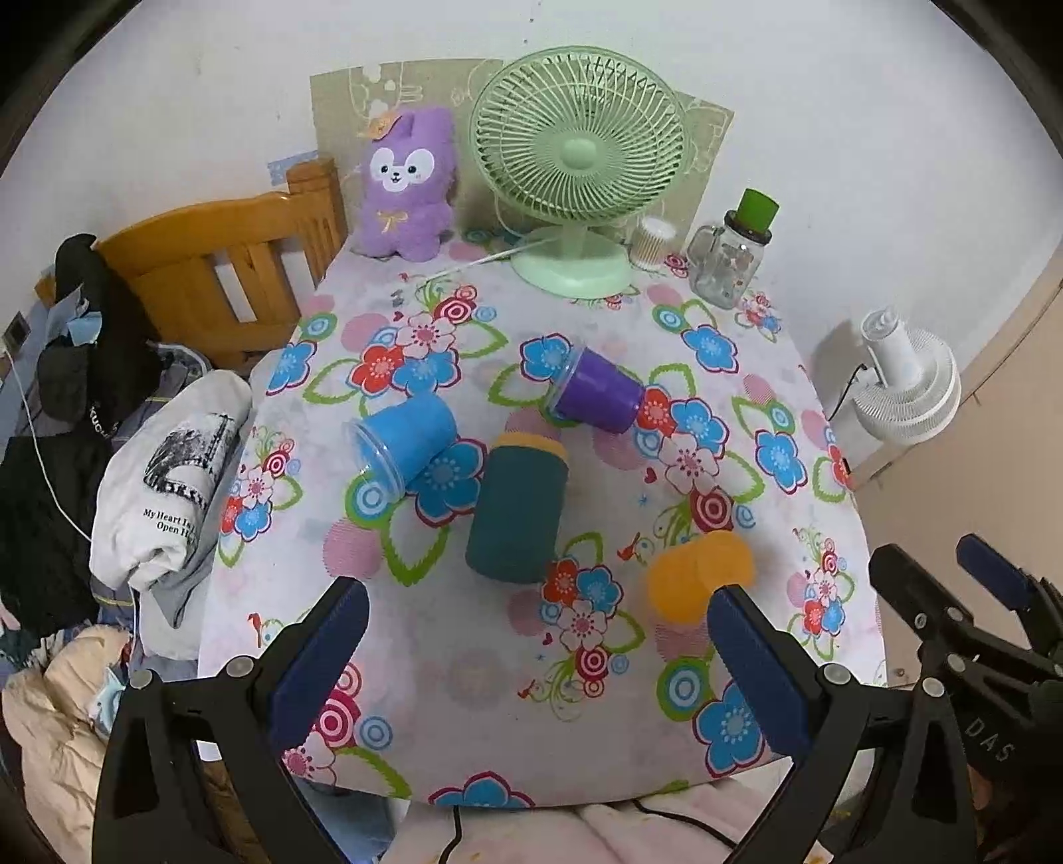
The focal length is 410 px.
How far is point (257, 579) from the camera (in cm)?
29.0
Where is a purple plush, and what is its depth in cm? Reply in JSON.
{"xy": [407, 169], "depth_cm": 41.2}
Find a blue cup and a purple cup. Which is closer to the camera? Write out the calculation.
Blue cup: pixel (396, 442), depth ≈ 30.6 cm
Purple cup: pixel (592, 391), depth ≈ 36.2 cm
Comparison: 30.6 < 36.2
Answer: blue cup
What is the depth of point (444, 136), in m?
0.403
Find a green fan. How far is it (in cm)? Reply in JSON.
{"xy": [577, 136], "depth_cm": 28.4}
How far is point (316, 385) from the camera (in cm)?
39.7
